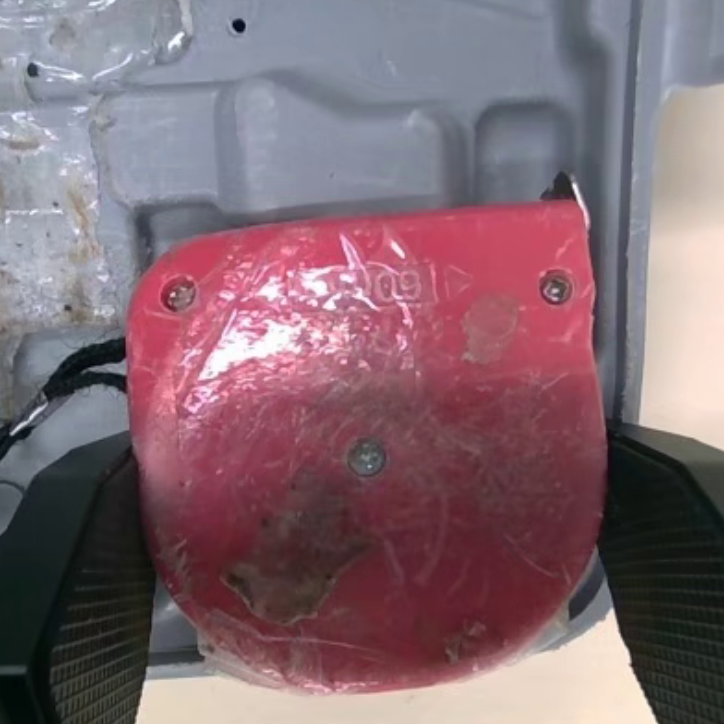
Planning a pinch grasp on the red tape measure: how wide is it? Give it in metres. 0.056
